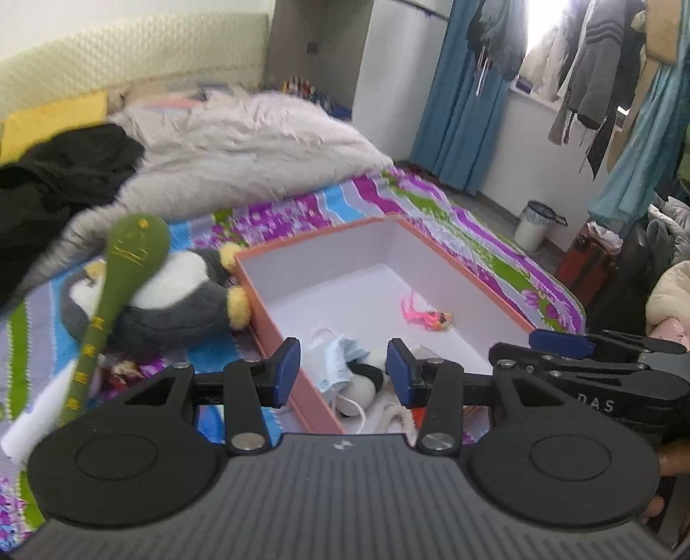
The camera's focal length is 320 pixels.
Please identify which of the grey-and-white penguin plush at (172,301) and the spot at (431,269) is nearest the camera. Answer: the grey-and-white penguin plush at (172,301)
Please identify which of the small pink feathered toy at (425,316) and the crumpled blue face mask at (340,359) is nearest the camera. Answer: the crumpled blue face mask
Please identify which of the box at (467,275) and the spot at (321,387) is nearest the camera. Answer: the spot at (321,387)
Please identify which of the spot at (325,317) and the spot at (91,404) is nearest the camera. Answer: the spot at (91,404)
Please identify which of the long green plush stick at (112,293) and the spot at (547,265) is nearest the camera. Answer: the long green plush stick at (112,293)
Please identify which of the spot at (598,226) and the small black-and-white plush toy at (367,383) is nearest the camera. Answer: the small black-and-white plush toy at (367,383)
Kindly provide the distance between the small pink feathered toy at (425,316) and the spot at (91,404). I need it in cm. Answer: ~54.8 cm
